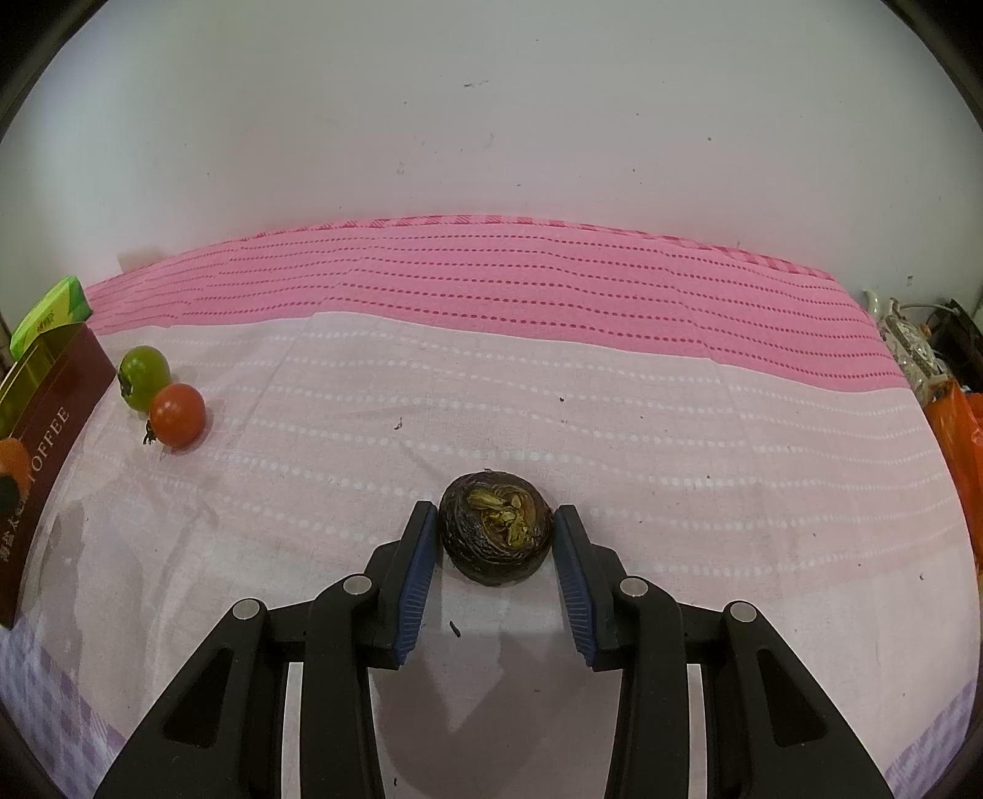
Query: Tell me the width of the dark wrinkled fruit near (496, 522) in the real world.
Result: 1.3 inches.
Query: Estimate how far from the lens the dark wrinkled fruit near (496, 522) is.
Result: 4.2 inches.
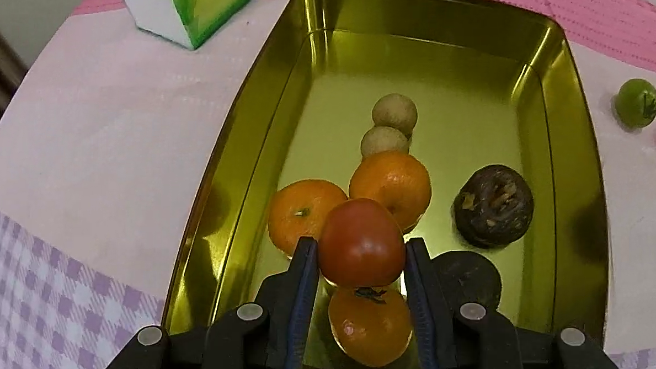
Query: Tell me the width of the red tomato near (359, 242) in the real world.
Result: 1.1 inches.
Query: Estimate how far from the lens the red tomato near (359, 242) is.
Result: 4.1 inches.
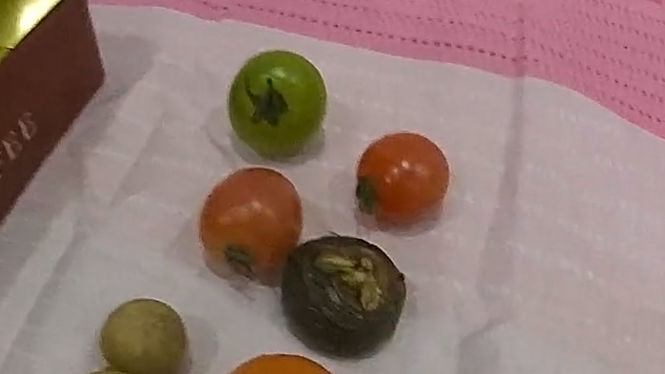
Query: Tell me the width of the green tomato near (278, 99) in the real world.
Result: 1.4 inches.
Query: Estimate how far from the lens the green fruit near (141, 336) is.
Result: 6.2 inches.
